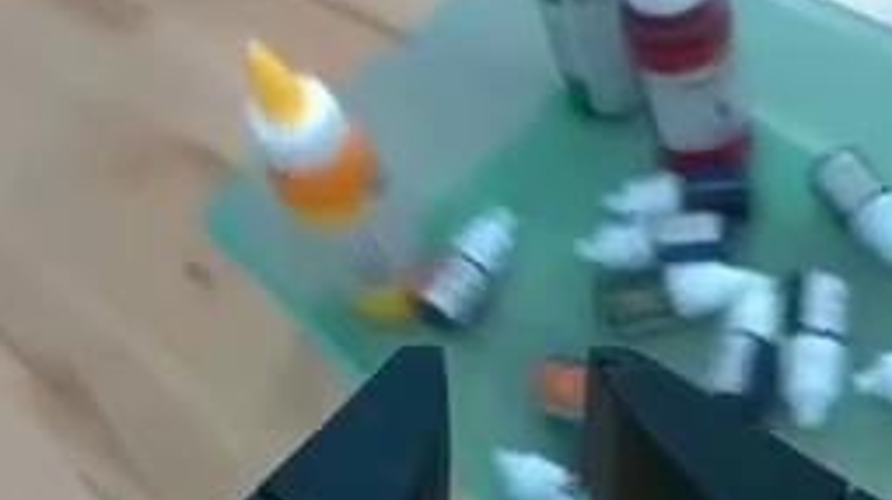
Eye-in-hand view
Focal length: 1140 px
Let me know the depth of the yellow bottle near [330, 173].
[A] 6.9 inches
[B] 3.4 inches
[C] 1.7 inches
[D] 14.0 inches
D

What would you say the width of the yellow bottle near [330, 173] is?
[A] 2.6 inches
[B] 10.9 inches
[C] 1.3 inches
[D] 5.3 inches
C

